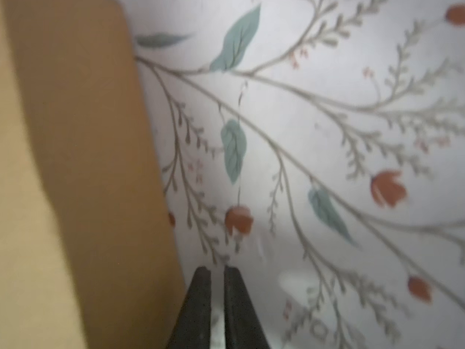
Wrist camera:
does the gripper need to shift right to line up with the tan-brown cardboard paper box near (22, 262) Nope
